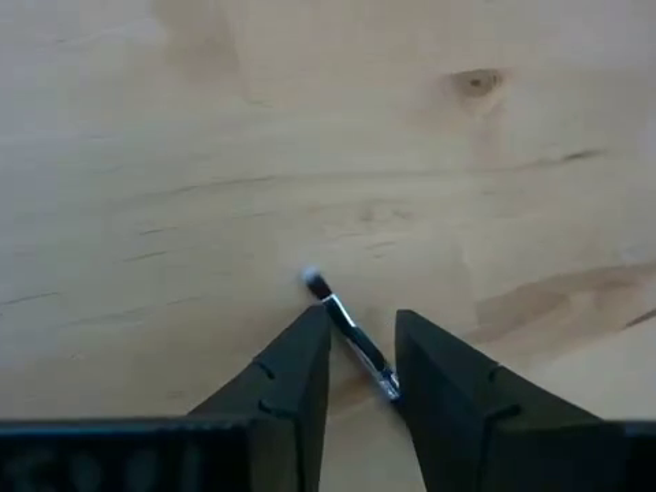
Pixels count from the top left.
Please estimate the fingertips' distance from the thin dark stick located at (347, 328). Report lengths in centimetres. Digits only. 0.4
